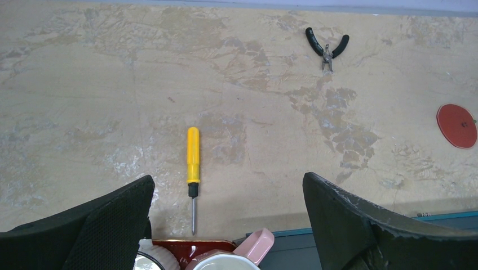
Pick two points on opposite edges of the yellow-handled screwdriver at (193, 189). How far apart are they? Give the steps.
Real span ≈ 14.7 cm
Edge pixels: (193, 127), (193, 234)
Span in pixels = 234 - 127 = 107 px
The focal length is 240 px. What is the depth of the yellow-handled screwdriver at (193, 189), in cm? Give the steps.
Distance = focal length * real span / span in pixels = 240 * 14.7 / 107 = 33.0 cm
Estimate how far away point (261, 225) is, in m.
0.337
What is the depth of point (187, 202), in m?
0.332
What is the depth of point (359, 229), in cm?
7.9
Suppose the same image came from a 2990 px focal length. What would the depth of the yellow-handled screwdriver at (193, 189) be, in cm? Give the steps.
Distance = focal length * real span / span in pixels = 2990 * 14.7 / 107 = 410.8 cm
